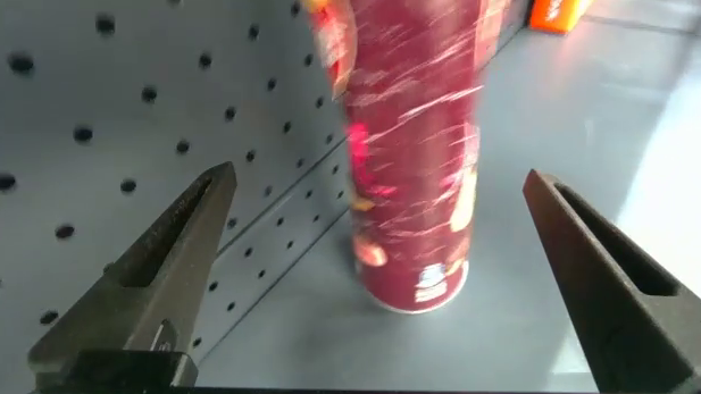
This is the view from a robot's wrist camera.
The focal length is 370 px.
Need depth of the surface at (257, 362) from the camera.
Somewhere near 201 millimeters.
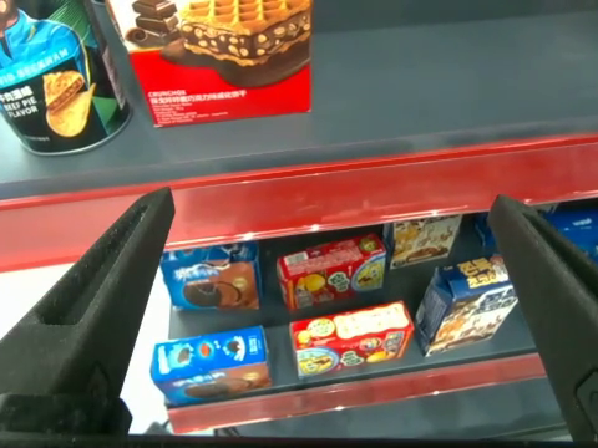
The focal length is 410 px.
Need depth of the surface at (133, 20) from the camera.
Somewhere near 192 millimeters.
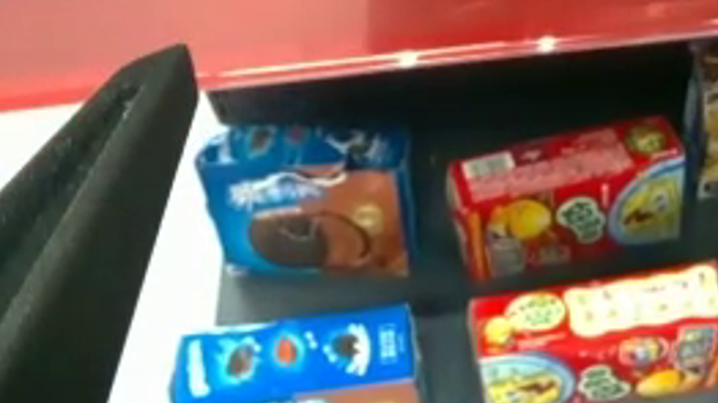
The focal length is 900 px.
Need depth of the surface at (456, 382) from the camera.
Somewhere near 562 millimeters.
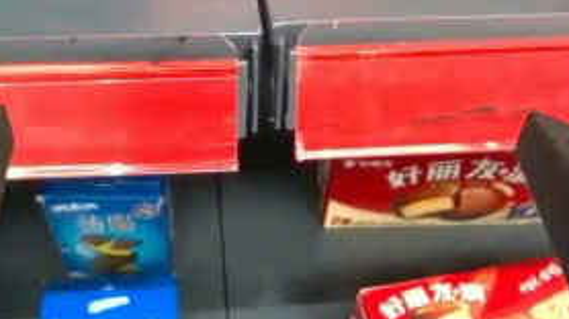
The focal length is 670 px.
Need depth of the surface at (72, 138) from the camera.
Somewhere near 227 millimeters.
